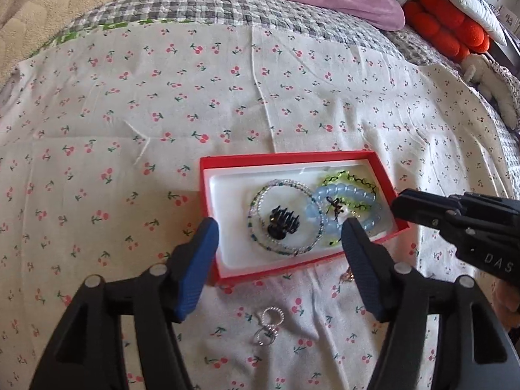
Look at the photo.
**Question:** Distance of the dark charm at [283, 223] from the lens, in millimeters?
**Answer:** 172 millimeters from the camera.

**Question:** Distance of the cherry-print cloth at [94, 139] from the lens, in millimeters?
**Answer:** 197 millimeters from the camera.

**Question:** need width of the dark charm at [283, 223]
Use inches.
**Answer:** Looks like 0.9 inches.

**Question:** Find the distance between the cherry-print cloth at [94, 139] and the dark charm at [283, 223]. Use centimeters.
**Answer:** I get 21.3 centimeters.

